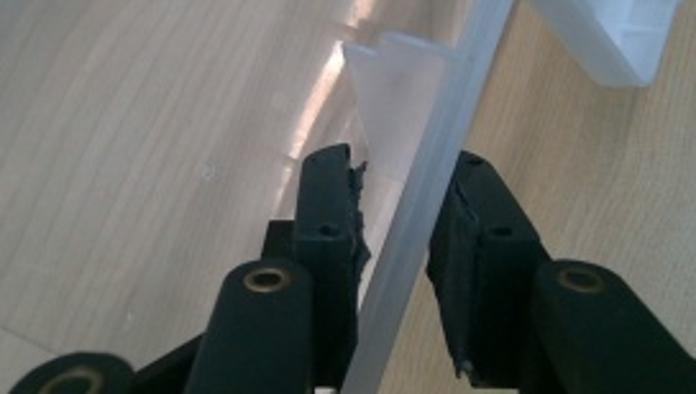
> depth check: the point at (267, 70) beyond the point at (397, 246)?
yep
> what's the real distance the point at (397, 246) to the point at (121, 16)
166 millimeters
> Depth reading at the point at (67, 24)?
200 millimeters
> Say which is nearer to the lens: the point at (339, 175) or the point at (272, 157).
the point at (339, 175)
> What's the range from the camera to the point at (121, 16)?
198 millimeters
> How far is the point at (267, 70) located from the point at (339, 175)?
103 millimeters
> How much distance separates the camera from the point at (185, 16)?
196 millimeters
